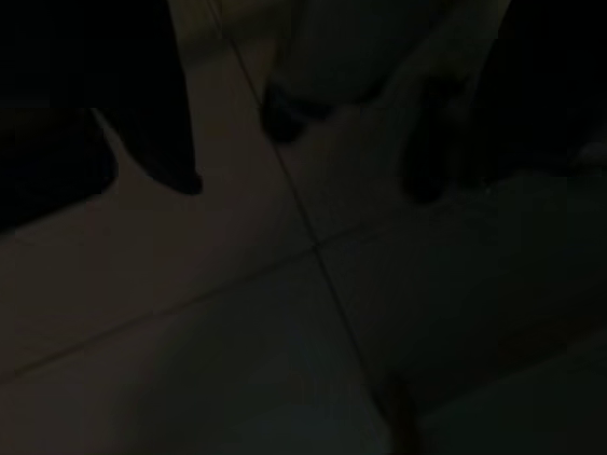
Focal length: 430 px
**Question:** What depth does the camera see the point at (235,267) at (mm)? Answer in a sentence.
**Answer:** The estimated depth of the point at (235,267) from the camera is 643 millimeters.

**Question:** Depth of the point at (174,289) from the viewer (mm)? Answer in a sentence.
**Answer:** The z-distance from the camera to the point at (174,289) is 642 millimeters.

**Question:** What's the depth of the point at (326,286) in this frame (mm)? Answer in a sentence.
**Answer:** The point at (326,286) has a depth from the camera of 661 millimeters.

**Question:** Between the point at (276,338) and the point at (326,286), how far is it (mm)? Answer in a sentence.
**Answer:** The direct distance between the point at (326,286) and the point at (276,338) works out to 112 millimeters.

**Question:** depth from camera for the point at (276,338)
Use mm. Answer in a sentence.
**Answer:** The distance from the camera to the point at (276,338) comes out to 664 millimeters.

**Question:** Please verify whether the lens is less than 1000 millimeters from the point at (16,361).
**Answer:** Yes

